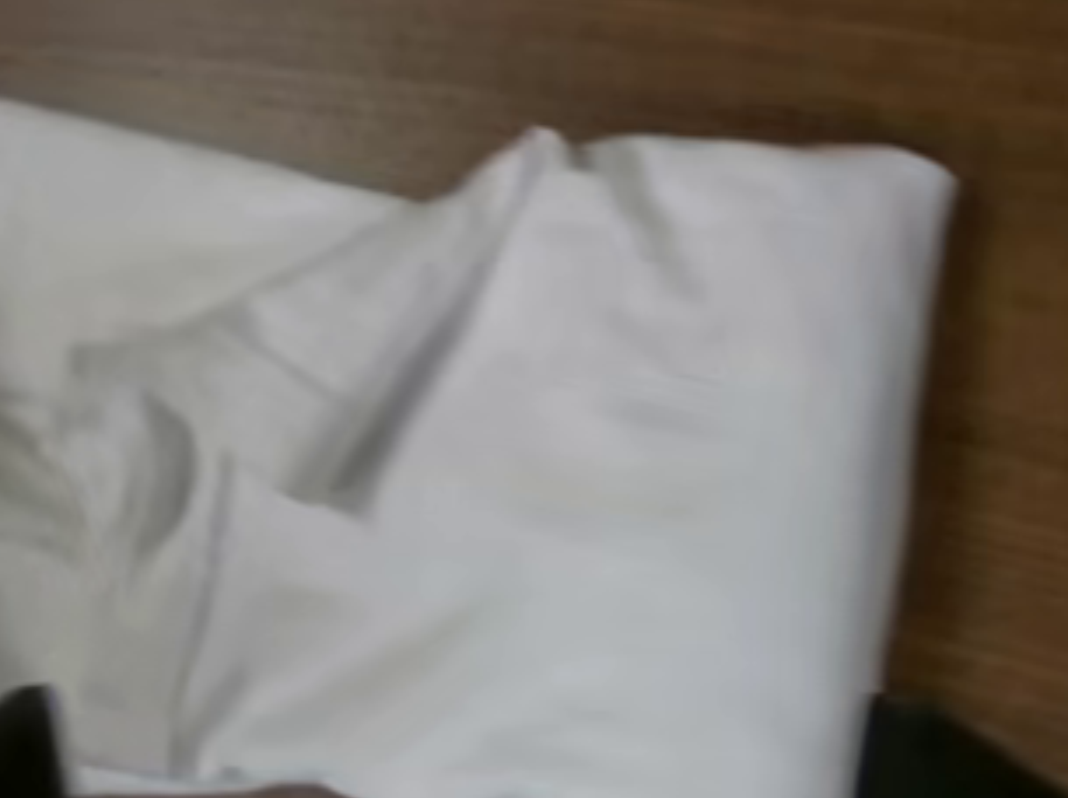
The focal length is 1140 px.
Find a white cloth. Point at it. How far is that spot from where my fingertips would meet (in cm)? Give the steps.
Where the fingertips would meet: at (484, 746), depth ≈ 9.5 cm
White cloth: at (400, 488), depth ≈ 28.7 cm
Forward = object depth − fingertip depth = 28.7 − 9.5 = 19.2 cm
Right of the fingertips ≈ -2.1 cm
Down from the fingertips ≈ 0.5 cm
Distance = √(forward² + right² + down²) = √(19.2² + (-2.1)² + 0.5²) = 19.3 cm
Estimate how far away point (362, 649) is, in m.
0.285
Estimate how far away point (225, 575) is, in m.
0.300
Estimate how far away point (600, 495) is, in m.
0.269
